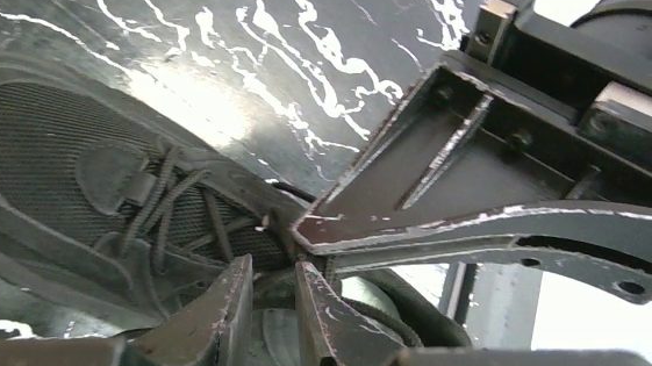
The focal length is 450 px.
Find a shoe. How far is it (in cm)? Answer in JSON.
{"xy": [79, 193], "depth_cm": 16.2}
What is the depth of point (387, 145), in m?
0.162
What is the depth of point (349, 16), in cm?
36.4
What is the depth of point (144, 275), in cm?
17.1
